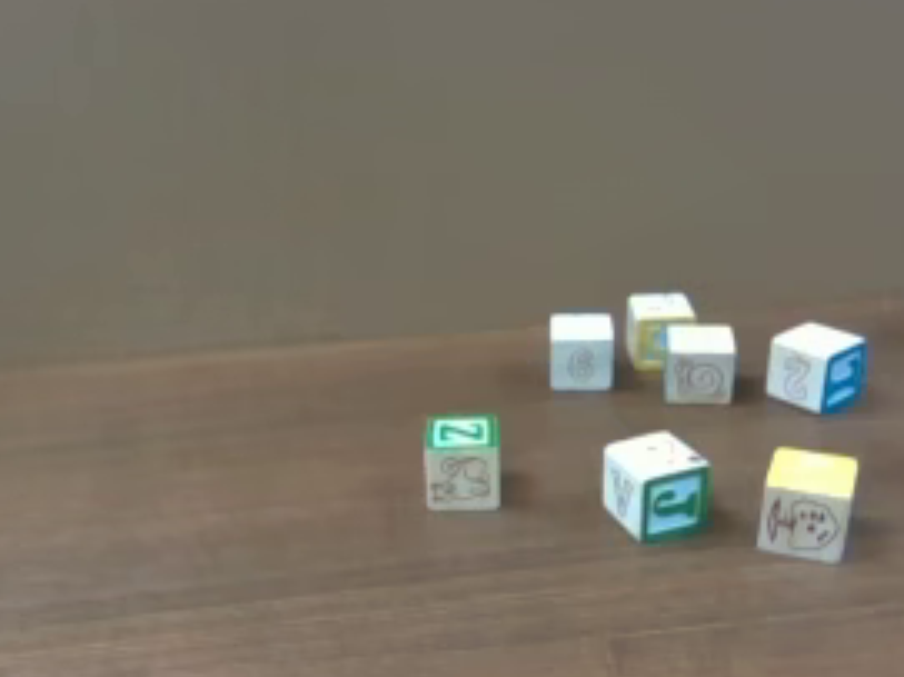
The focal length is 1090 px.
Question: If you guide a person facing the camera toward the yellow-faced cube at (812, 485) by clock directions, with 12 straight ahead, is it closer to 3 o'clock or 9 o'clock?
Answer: 9 o'clock

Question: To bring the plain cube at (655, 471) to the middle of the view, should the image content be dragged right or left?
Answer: Left

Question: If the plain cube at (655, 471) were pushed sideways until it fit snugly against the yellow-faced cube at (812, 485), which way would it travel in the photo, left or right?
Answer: Right

